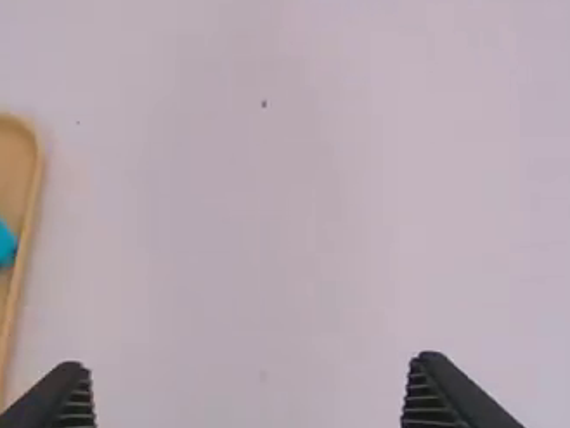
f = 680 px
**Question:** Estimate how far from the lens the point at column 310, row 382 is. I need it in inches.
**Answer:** 11.6 in

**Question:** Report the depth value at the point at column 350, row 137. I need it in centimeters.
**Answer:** 37.1 cm

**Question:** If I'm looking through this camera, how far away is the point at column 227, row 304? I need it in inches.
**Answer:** 12.3 in

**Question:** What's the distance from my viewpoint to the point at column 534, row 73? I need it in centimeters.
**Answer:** 40.4 cm

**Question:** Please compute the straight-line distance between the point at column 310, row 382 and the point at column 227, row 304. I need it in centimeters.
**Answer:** 5.1 cm

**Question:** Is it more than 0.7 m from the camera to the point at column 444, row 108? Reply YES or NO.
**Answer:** NO

